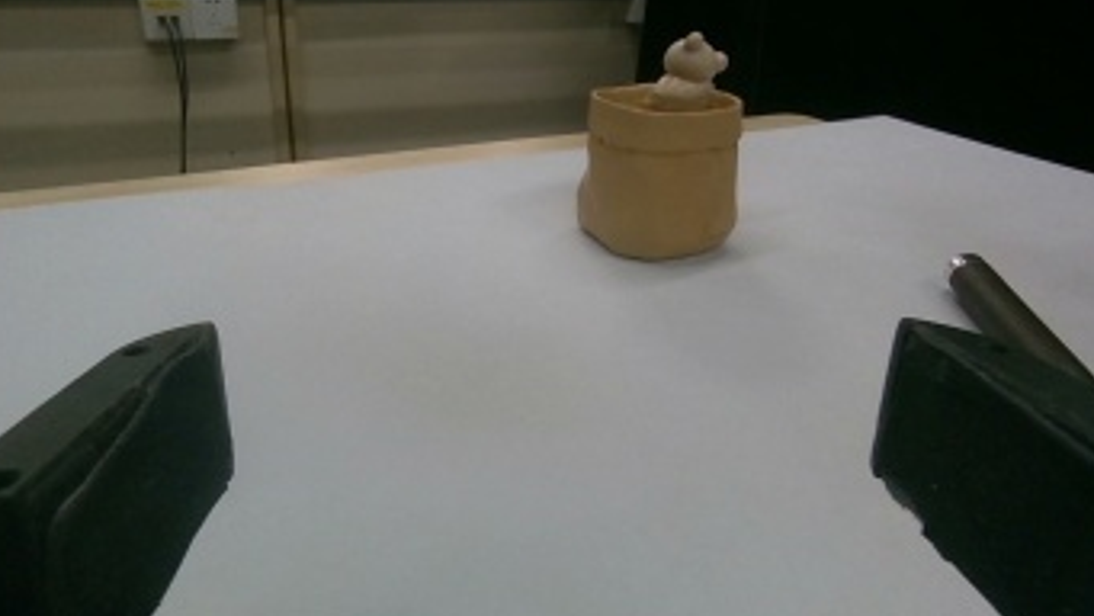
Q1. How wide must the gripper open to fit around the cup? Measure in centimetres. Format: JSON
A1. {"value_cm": 7.5}

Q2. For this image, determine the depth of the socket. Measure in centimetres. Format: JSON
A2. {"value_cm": 131.4}

